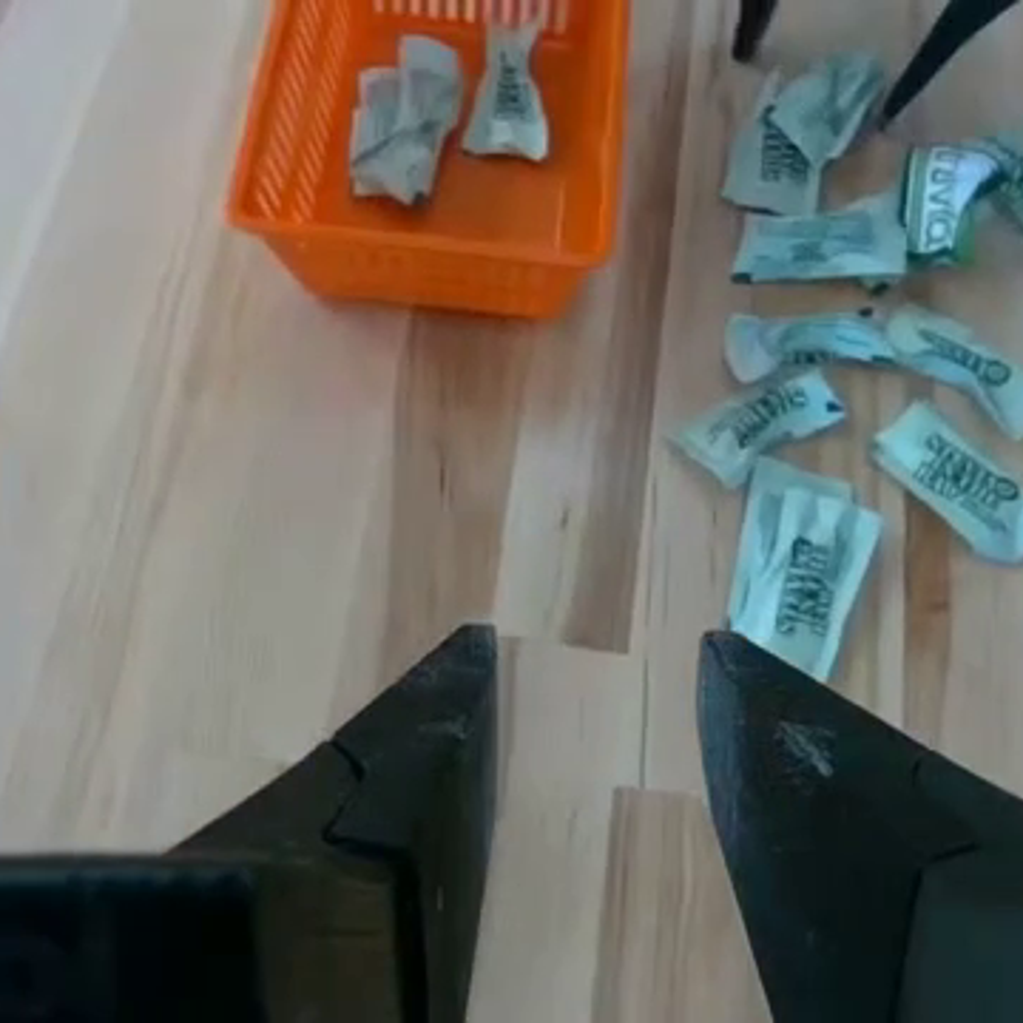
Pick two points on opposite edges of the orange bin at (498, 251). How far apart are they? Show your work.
Real span ≈ 11.2 cm
Edges: (242, 141), (620, 161)
Apparent span = √((620 - 242)² + (161 - 141)²) = 379 px
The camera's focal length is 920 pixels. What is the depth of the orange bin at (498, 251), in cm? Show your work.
Depth = focal length · real span / apparent span = 920 · 11.2 / 379 = 27.2 cm
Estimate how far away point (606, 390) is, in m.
0.31
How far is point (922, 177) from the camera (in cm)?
33.3
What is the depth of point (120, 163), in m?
0.33
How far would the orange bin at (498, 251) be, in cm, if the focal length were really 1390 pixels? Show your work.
Depth = focal length · real span / apparent span = 1390 · 11.2 / 379 = 41.1 cm
